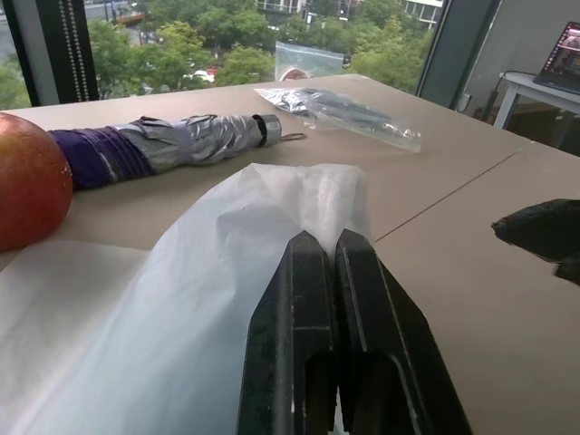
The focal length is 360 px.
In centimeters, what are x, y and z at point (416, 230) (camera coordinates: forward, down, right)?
(31.3, 1.0, 11.0)

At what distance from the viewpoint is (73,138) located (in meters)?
0.27

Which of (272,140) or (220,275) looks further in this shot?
(272,140)

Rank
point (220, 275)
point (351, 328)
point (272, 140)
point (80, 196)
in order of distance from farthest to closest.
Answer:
1. point (272, 140)
2. point (80, 196)
3. point (220, 275)
4. point (351, 328)

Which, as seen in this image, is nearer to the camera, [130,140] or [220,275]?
[220,275]

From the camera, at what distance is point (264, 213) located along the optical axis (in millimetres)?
108

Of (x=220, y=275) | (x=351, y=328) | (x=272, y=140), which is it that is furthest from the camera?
(x=272, y=140)

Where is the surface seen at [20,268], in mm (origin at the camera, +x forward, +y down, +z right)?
(210, 30, -161)

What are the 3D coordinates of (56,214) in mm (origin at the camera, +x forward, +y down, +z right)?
(226, -3, -150)

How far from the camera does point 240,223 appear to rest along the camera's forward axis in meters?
0.11

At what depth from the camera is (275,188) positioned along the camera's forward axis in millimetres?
117

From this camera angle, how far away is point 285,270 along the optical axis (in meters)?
0.07

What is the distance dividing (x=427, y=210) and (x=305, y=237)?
0.29 meters

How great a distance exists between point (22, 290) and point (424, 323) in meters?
0.22

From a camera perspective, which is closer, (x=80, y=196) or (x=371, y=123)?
(x=80, y=196)

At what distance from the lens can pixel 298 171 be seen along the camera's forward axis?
0.12 metres

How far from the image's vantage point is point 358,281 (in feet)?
0.23

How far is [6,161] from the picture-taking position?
0.20 metres

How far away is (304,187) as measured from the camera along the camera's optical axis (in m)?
0.11

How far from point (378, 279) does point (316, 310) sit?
0.01 m

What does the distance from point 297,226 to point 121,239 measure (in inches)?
7.61

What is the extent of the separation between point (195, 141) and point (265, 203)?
0.23m
